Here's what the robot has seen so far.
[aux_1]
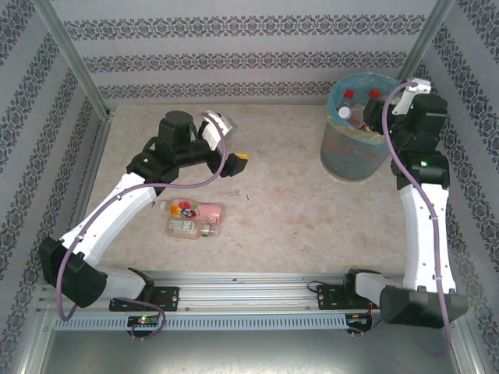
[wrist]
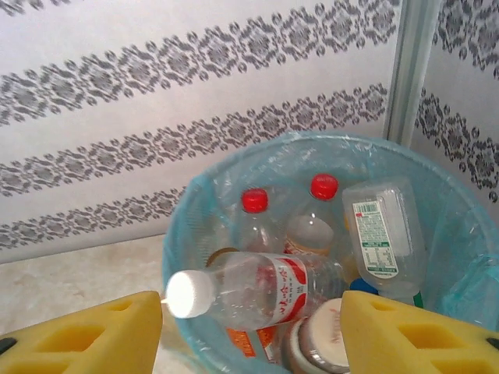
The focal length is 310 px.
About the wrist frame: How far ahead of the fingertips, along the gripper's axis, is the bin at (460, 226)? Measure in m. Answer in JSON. {"result_m": 0.138}
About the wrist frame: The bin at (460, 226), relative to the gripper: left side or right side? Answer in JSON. {"result": "right"}
